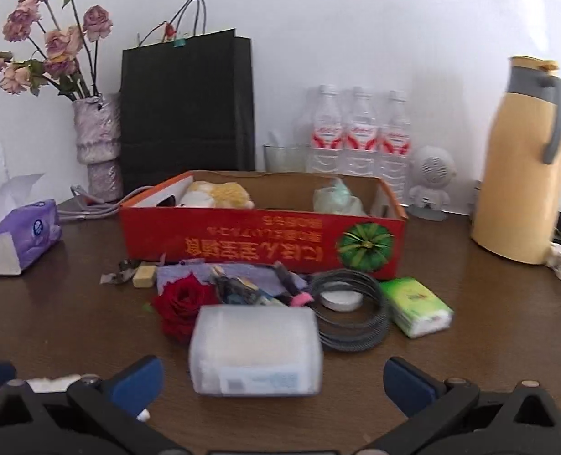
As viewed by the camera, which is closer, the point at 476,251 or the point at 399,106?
the point at 476,251

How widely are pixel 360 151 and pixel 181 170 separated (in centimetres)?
33.1

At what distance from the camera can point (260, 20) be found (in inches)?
23.56

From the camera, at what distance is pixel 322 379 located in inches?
9.04

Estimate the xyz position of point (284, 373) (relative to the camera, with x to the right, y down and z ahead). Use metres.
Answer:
(0.003, 0.091, 0.199)

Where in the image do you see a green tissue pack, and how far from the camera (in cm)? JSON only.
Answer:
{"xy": [416, 307], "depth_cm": 28.2}

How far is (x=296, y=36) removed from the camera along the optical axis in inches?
23.56

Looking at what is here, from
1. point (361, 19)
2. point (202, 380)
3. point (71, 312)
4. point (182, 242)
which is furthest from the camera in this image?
point (361, 19)

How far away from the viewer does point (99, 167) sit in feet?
2.184

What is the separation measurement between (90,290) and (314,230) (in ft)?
0.853

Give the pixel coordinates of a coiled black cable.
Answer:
[354, 309]

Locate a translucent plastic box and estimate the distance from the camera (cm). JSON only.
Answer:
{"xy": [257, 351], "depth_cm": 20.5}

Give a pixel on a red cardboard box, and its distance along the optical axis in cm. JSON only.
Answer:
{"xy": [261, 242], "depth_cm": 37.0}

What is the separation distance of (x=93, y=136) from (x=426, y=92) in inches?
26.62

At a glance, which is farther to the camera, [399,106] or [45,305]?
[399,106]

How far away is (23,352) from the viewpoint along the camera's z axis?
233 mm

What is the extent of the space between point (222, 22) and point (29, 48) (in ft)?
1.870

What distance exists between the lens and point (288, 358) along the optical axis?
0.665ft

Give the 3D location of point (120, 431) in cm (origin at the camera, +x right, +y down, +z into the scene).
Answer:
(-3.4, 4.2, 5.6)

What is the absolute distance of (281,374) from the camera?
199 mm

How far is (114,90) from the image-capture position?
0.701 m
